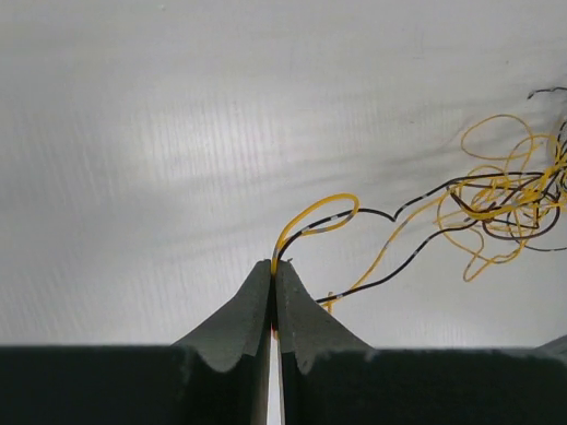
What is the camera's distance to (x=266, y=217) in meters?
0.265

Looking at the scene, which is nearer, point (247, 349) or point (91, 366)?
point (91, 366)

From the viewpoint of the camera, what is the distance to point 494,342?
375 mm

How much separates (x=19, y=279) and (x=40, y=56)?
0.113 metres

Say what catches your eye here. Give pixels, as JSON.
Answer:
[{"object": "black strand", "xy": [322, 219]}]

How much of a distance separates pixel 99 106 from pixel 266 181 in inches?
3.96

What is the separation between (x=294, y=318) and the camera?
3.58 inches

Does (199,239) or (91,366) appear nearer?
(91,366)

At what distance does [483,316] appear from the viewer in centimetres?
36.3

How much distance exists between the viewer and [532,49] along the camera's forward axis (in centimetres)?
33.1

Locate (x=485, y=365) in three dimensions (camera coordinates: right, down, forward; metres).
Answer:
(0.015, 0.011, 0.031)

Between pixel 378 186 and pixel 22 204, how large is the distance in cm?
21.4

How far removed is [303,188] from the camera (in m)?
0.272

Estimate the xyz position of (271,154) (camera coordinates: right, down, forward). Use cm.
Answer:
(-0.9, -3.4, 25.9)

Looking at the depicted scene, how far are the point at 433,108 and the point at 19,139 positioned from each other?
256 millimetres

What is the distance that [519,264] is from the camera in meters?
0.370

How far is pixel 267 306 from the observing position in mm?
100

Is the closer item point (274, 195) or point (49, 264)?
point (49, 264)
